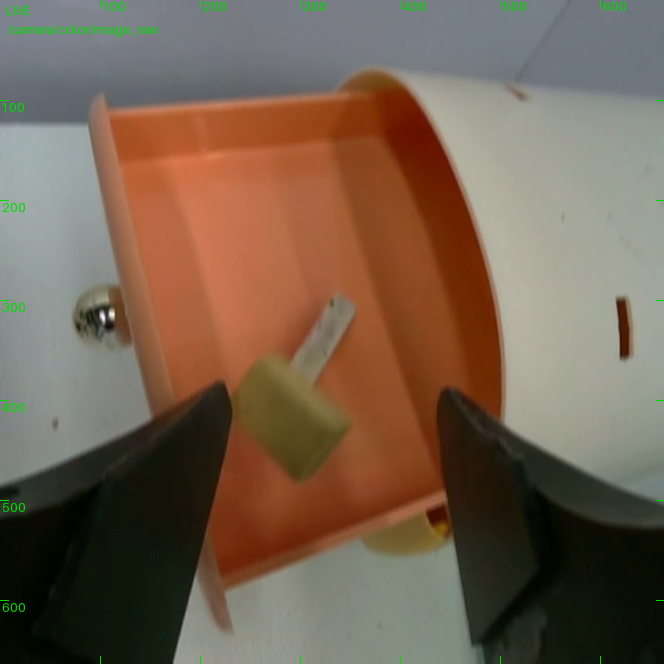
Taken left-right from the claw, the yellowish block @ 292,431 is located 1.3 cm left.
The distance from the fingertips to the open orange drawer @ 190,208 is 12.9 cm.
